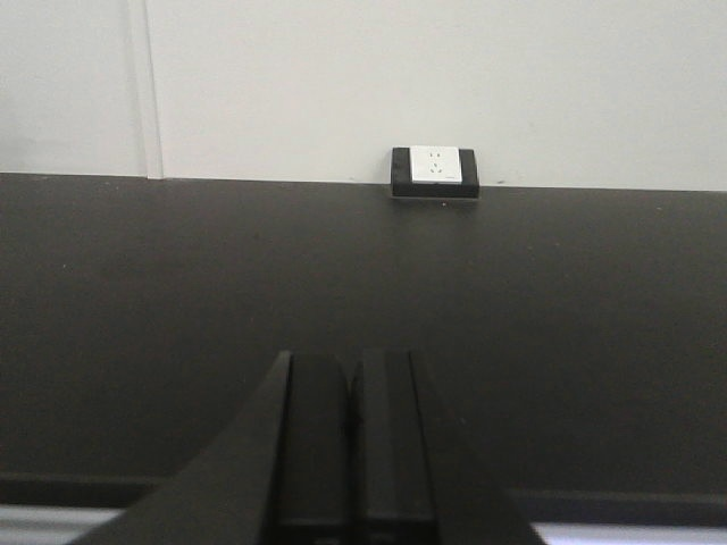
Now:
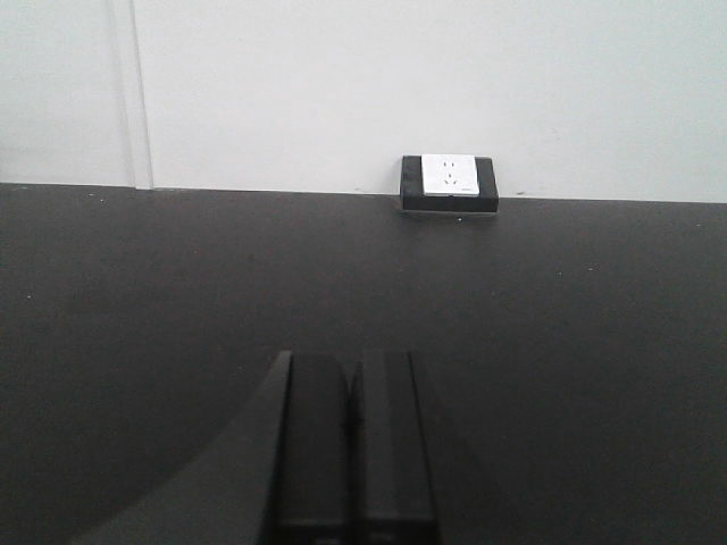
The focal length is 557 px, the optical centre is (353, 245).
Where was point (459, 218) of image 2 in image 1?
[444, 203]
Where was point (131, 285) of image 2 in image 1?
[154, 257]
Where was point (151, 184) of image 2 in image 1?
[162, 174]
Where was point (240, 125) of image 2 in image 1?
[244, 119]
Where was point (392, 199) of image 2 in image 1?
[383, 187]
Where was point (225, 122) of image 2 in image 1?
[230, 116]
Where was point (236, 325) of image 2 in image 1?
[249, 287]
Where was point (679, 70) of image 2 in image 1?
[642, 70]
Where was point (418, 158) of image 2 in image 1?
[407, 149]
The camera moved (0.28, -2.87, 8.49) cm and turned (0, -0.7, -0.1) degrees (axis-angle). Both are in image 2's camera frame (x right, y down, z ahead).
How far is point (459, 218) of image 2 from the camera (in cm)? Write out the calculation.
Same point in image 1: (444, 203)
Lens distortion: small
Without the rotation = (444, 203) rotated by (0, 0.7, 0.1) degrees = (451, 203)
Disparity in y = 203 - 218 = -15 px
Pixels from centre = 203 - 245 = -42 px
Depth = (focal length × move down - pixels from centre × move ahead) / disparity = (557 × (-2.87) - (-42) × 8.49) / (-15) = (-1598.59 - (-356.58)) / (-15) = -1242.01 / (-15) = 82.8 cm
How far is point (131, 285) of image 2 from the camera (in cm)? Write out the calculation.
Same point in image 1: (154, 257)
Lens distortion: small
Without the rotation = (154, 257) rotated by (0, 0.7, 0.1) degrees = (162, 257)
Disparity in x = 162 - 131 = 31 px
Pixels from centre = 162 - 353 = -191 px
Depth = (focal length × move right - pixels from centre × move ahead) / disparity = (557 × 0.28 - (-191) × 8.49) / 31 = (155.96 - (-1621.59)) / 31 = 1777.55 / 31 = 57.3 cm
